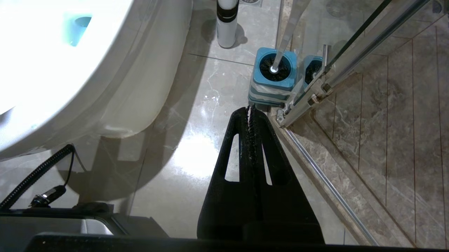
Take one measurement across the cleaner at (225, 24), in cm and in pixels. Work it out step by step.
Real size ≈ 5.6 cm
Edge pixels: (217, 24), (236, 24)
Size in pixels = 236 - 217 = 19 px
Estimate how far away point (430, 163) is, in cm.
65.6
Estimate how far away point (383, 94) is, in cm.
70.2
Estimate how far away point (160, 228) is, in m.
0.607
